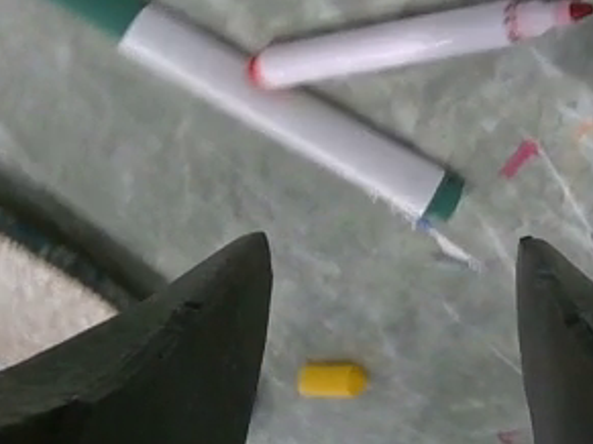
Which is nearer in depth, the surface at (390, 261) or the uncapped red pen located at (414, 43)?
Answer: The uncapped red pen located at (414, 43)
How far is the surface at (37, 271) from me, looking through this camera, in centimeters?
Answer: Approx. 38.7 cm
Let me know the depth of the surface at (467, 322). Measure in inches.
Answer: Approx. 10.2 in
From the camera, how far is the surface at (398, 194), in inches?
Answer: Approx. 7.9 in
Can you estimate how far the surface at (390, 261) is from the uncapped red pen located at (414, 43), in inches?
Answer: Approx. 4.0 in
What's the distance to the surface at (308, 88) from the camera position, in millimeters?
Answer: Approx. 201 mm
